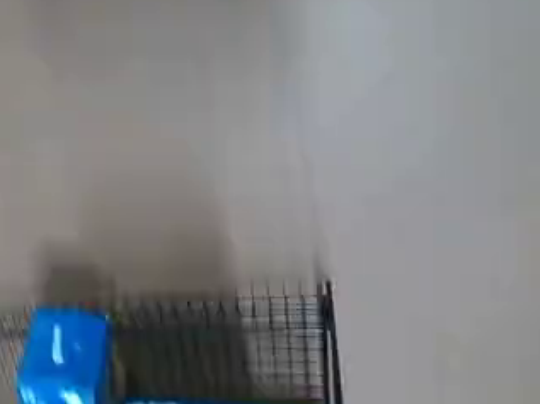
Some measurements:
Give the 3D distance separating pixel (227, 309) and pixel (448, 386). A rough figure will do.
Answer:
19 cm
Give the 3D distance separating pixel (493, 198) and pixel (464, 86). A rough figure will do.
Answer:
8 cm
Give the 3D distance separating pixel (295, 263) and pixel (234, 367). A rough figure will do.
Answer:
11 cm
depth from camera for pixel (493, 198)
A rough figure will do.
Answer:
49 cm
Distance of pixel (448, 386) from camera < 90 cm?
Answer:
Yes
